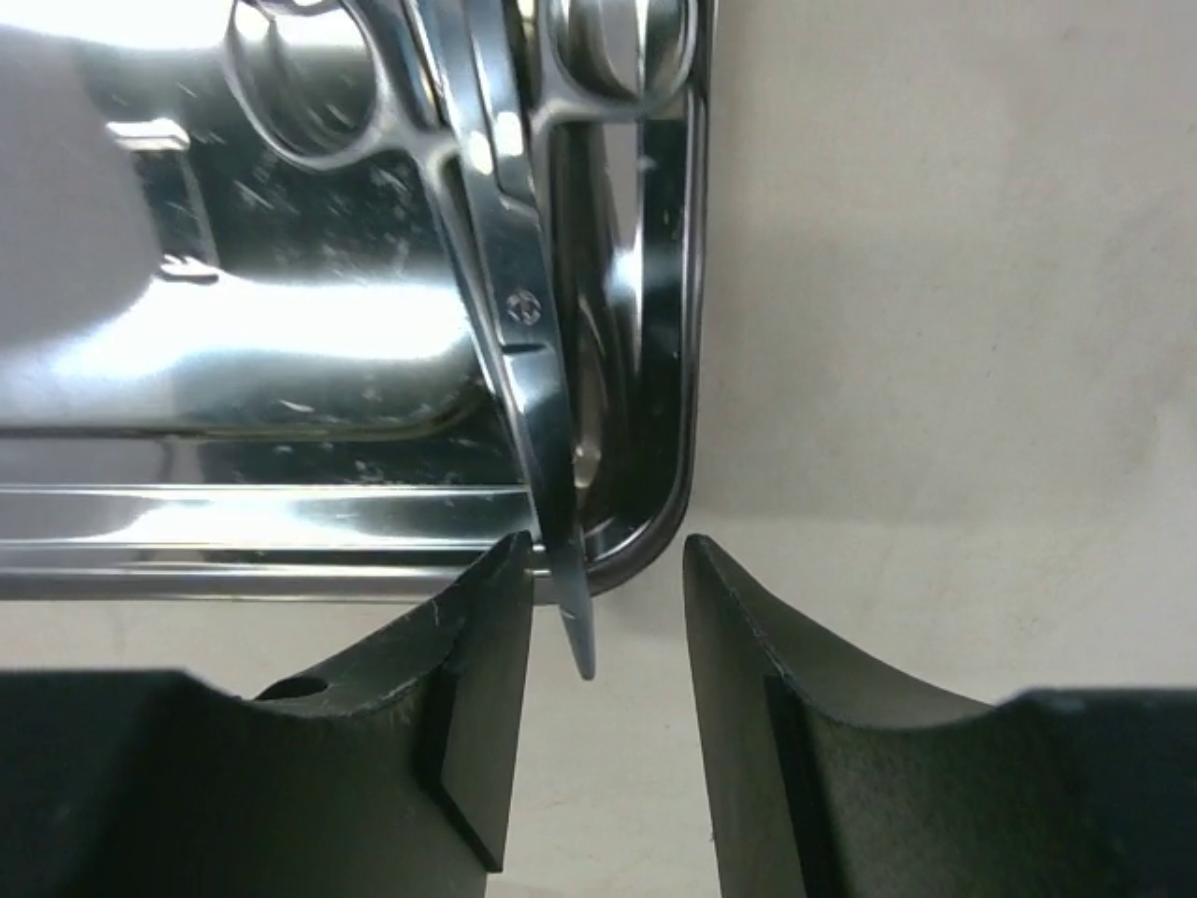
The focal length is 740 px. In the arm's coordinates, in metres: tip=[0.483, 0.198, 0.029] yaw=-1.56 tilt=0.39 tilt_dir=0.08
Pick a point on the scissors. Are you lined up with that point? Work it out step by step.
Scissors: pixel (492, 234)
Where the gripper would land: (607, 538)
Error right in the picture ~ -0.016 m
Error up in the picture ~ 0.063 m
Picture right, in the arm's axes = (cos(yaw), sin(yaw)) = (cos(-1.56), sin(-1.56)) = (0.011, -1.000)
Picture up, in the arm's axes = (-sin(yaw), cos(yaw)) = (1.000, 0.011)
Move = error right * picture right + error up * picture up = -0.016 * (0.011, -1.000) + 0.063 * (1.000, 0.011) = (0.063, 0.017) m
New position = tip + move = (0.483, 0.198) + (0.063, 0.017) = (0.546, 0.215) m
Length of the move = sqrt(0.063**2 + 0.017**2) = 0.065 m
Lined up (within 0.02 m)? 0.065 >= 0.02, so no
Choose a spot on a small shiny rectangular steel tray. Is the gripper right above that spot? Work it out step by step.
Small shiny rectangular steel tray: pixel (251, 412)
Where the gripper would land: (607, 538)
Error right in the picture ~ -0.073 m
Error up in the picture ~ 0.025 m
Picture right, in the arm's axes = (cos(yaw), sin(yaw)) = (cos(-1.56), sin(-1.56)) = (0.011, -1.000)
Picture up, in the arm's axes = (-sin(yaw), cos(yaw)) = (1.000, 0.011)
Move = error right * picture right + error up * picture up = -0.073 * (0.011, -1.000) + 0.025 * (1.000, 0.011) = (0.024, 0.073) m
New position = tip + move = (0.483, 0.198) + (0.024, 0.073) = (0.507, 0.271) m
Length of the move = sqrt(0.024**2 + 0.073**2) = 0.077 m
Lined up (within 0.02 m)? 0.077 >= 0.02, so no
